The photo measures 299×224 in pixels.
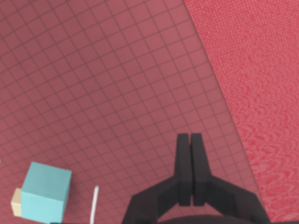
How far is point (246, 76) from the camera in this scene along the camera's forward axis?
112.6cm

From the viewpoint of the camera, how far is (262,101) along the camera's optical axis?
1.182m

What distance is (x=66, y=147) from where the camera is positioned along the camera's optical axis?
304 mm

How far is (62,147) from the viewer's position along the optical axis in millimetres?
304

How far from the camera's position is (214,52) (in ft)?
3.541

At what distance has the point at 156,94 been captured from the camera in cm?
26.9

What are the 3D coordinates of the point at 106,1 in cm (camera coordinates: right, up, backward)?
(-3.0, 7.6, -22.6)

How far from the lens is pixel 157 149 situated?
0.990 ft

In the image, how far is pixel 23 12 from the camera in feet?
0.757

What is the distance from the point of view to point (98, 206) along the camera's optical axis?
13.80 inches
